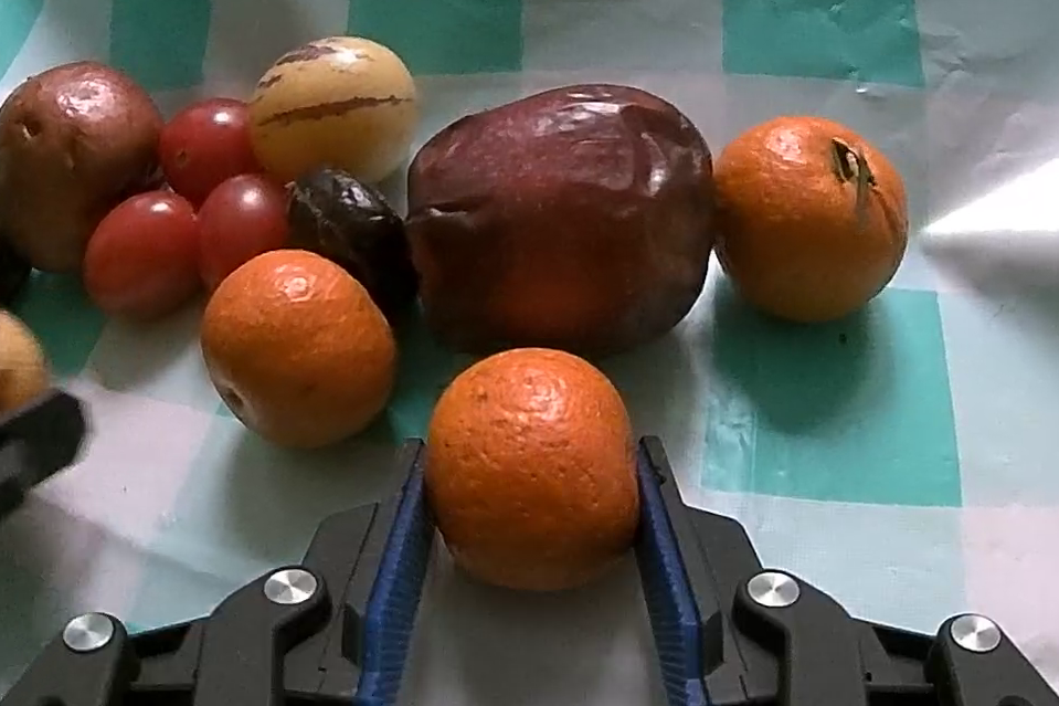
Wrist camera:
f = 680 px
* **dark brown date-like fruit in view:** Yes
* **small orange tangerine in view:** Yes
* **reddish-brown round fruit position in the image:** column 72, row 164
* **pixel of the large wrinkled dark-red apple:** column 567, row 219
